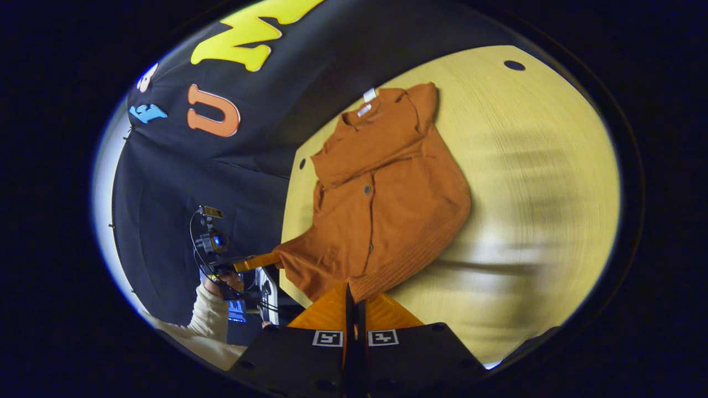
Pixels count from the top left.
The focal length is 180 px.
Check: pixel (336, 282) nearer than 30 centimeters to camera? no
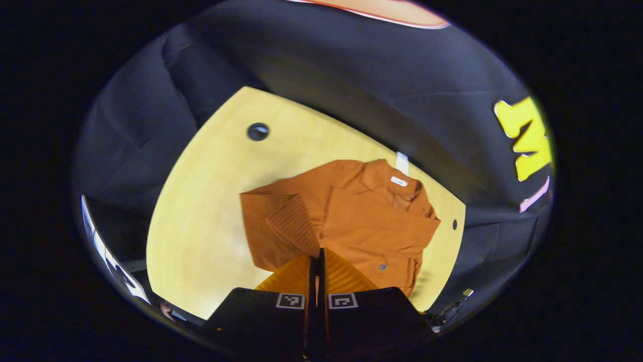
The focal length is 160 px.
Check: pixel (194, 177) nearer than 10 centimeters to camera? no
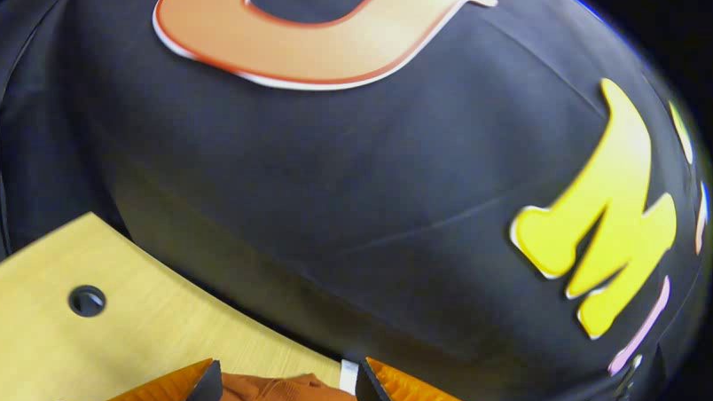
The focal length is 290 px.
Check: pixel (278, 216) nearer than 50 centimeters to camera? yes
